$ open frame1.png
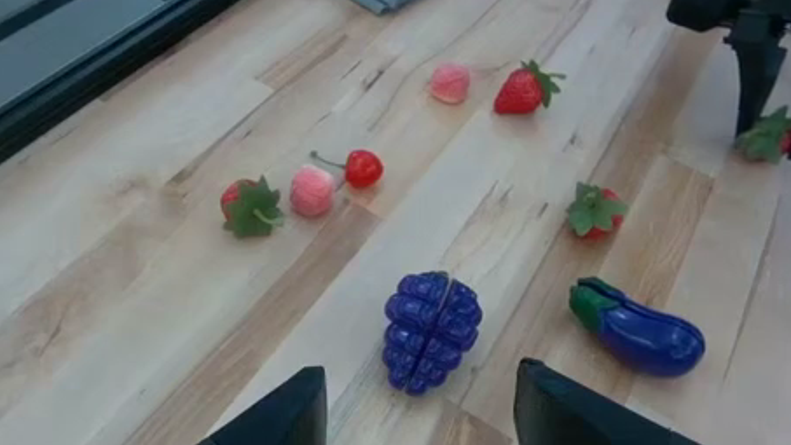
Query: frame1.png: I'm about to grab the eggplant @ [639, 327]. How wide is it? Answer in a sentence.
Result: Measured across, the eggplant @ [639, 327] comes to 3 centimeters.
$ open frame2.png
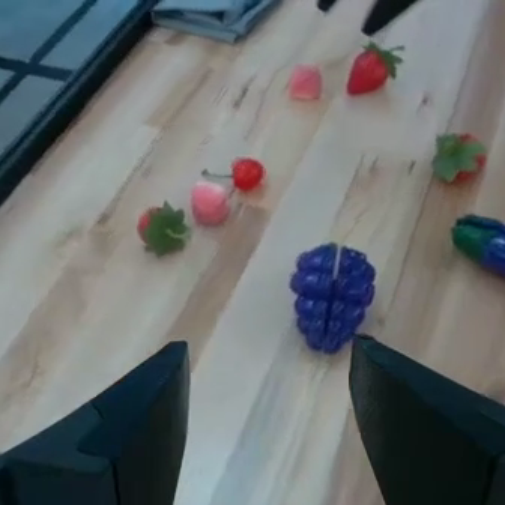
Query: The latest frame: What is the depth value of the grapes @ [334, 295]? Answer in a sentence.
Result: The z-distance from the camera to the grapes @ [334, 295] is 28 centimeters.
